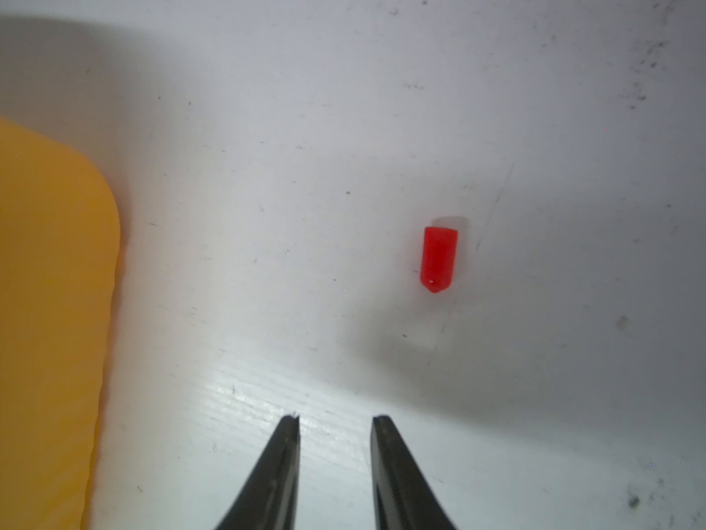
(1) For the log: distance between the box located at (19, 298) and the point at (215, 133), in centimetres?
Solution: roughly 9.2 centimetres
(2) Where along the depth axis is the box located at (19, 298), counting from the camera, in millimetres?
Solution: The camera is 90 millimetres from the box located at (19, 298).
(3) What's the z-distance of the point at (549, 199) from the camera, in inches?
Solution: 4.8 inches from the camera.
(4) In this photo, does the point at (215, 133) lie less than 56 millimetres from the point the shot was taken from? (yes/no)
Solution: No.
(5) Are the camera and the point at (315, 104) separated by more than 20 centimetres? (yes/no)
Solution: No.
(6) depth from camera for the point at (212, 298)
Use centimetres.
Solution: The depth is 13.4 centimetres.
